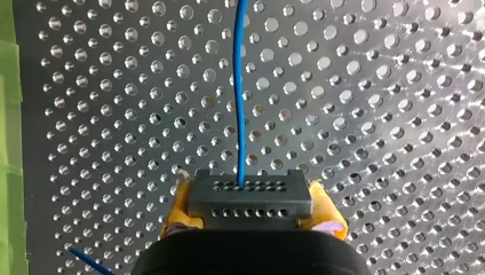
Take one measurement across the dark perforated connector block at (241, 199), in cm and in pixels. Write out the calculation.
True size ≈ 4.1 cm
Endpoints: (189, 199), (310, 199)
Size in the image = 310 - 189 = 121 px
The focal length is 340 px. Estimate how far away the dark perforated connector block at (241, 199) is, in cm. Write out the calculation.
Distance = focal length · true size / size in the image = 340 · 4.1 / 121 = 11.5 cm
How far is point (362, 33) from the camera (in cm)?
23.0
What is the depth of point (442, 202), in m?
0.261
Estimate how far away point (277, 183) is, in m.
0.125
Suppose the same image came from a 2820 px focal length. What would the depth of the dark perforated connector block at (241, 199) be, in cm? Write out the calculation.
Distance = focal length · true size / size in the image = 2820 · 4.1 / 121 = 95.6 cm
